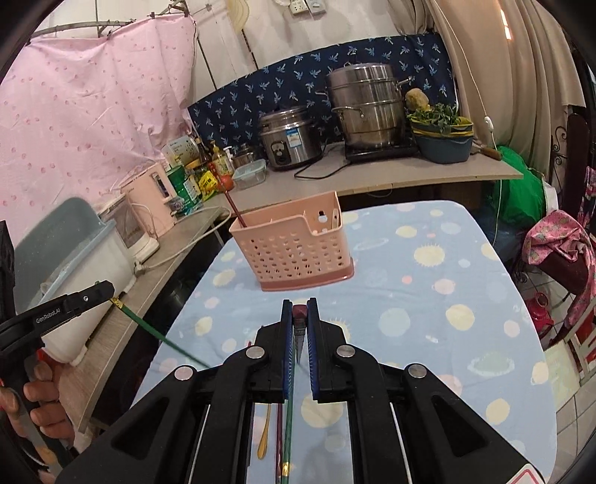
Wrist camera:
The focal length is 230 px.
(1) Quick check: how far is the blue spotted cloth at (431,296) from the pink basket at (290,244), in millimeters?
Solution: Roughly 243 mm.
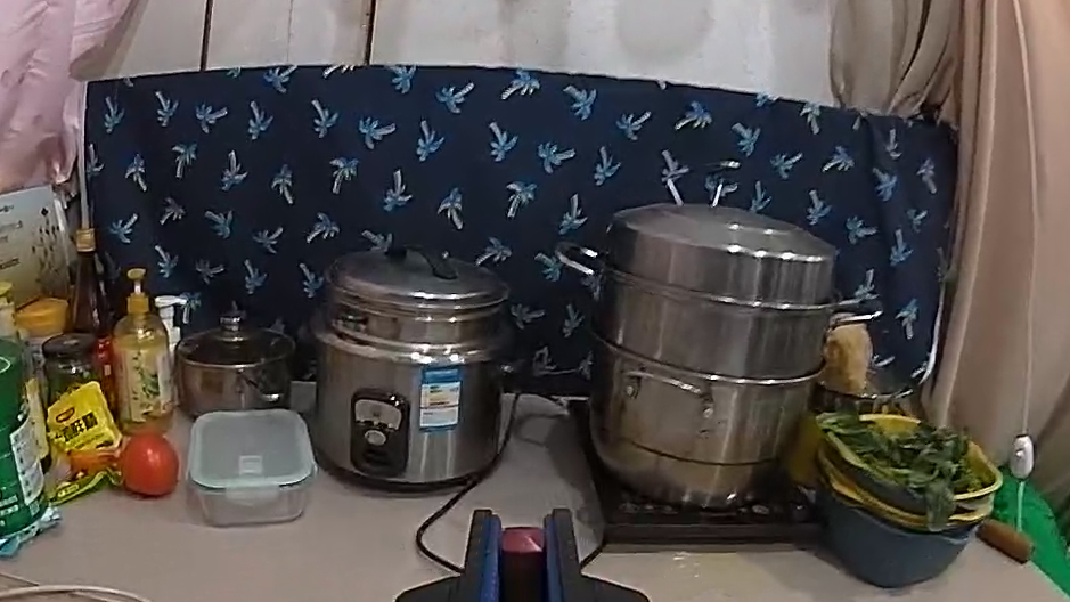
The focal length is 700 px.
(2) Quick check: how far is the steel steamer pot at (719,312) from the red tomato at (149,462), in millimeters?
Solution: Roughly 673 mm.
